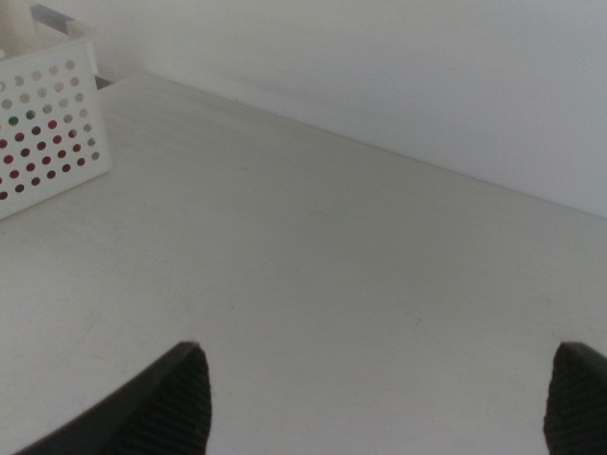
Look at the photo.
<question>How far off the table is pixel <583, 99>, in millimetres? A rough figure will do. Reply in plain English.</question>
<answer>Pixel <583, 99> is 111mm above the table.</answer>
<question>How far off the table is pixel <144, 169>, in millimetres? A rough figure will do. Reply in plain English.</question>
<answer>Relative to the table, the height of pixel <144, 169> is 0mm.</answer>
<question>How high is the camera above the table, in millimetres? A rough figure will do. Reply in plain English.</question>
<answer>The lens's height over the table is 329mm.</answer>
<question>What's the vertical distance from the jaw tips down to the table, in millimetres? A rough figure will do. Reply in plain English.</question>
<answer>The tool tip's height over the table is 232mm.</answer>
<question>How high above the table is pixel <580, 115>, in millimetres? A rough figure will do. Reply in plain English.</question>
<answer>Pixel <580, 115> is 96mm above the table.</answer>
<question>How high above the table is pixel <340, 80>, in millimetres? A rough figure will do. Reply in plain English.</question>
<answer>Measured up from the table, pixel <340, 80> is at 67mm.</answer>
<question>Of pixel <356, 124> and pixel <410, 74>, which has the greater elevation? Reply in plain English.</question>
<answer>The one that's higher is pixel <410, 74>.</answer>
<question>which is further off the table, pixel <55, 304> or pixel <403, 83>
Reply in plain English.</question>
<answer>Of pixel <55, 304> and pixel <403, 83>, pixel <403, 83> is higher.</answer>
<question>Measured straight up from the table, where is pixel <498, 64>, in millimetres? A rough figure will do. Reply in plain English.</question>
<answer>Pixel <498, 64> is 125mm above the table.</answer>
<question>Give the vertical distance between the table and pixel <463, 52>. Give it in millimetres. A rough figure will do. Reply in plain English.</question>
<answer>Relative to the table, the height of pixel <463, 52> is 130mm.</answer>
